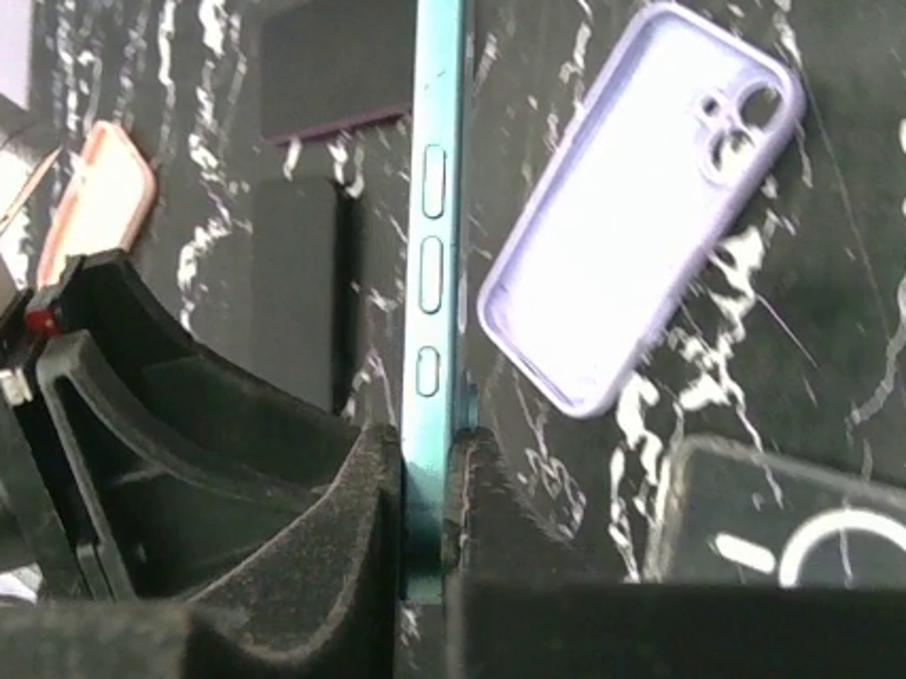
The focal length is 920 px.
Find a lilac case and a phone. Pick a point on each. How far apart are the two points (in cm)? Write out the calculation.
Lilac case: at (682, 128), depth ≈ 34.2 cm
Phone: at (338, 43), depth ≈ 46.2 cm
Difference across the image ≈ 16.2 cm
Depth difference = 46.2 − 34.2 = 12.0 cm
Distance = √(difference across the image² + depth difference²) = √(16.2² + 12.0²) = 20.2 cm
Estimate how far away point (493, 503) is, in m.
0.106
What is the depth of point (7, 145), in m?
0.229
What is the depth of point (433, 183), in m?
0.135
